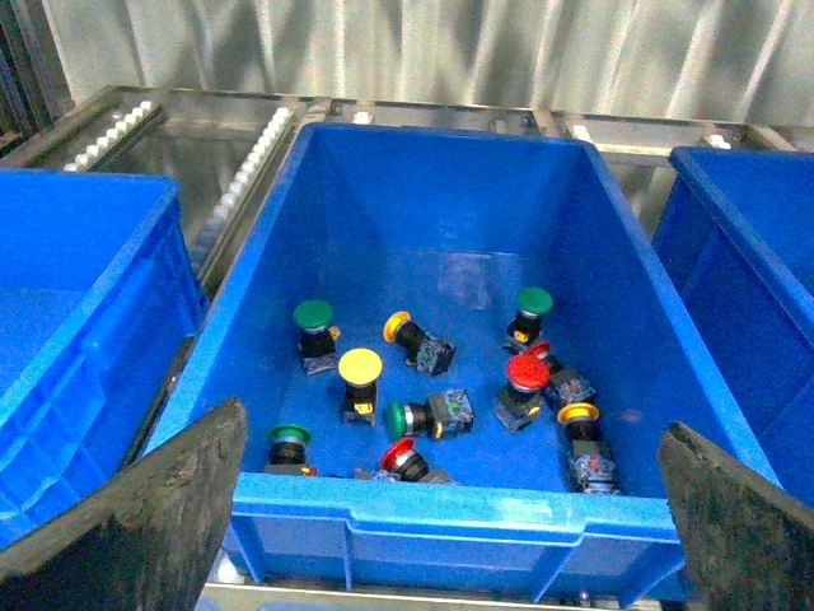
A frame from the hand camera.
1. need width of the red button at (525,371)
4.1 centimeters
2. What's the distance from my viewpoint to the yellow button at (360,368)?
46.5 centimeters
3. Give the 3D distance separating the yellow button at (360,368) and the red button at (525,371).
15.2 centimeters
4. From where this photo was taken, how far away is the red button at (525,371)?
47.0 centimeters
